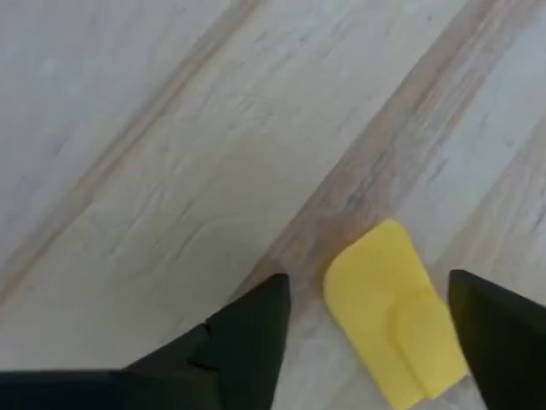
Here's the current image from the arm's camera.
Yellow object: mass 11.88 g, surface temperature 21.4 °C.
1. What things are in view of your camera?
I can see a yellow object with rounded corners, a wood-look surface and the black fingers of my gripper.
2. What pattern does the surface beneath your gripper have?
It has a pale wood-grain pattern with darker brown diagonal streaks.
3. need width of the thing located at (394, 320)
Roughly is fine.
Approx. 3 cm.
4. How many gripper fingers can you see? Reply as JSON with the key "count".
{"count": 2}
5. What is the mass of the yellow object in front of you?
11.88 g
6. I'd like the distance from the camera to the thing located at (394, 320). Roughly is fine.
Approx. 11 cm.
